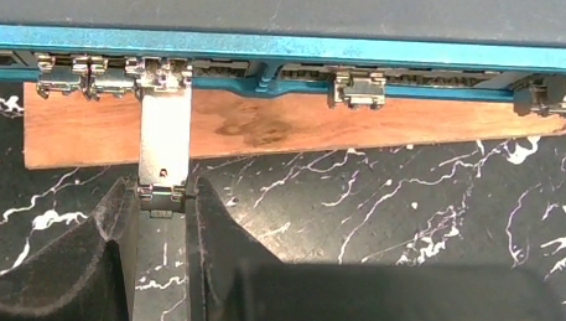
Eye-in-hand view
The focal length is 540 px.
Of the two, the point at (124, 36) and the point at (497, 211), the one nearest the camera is the point at (124, 36).
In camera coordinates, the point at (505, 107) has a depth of 47.1 cm.
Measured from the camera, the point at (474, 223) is 46.5 cm away.
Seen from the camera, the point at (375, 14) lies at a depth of 12.6 cm.
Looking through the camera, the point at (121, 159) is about 40.3 cm away.
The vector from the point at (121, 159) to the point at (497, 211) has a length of 30.3 cm.
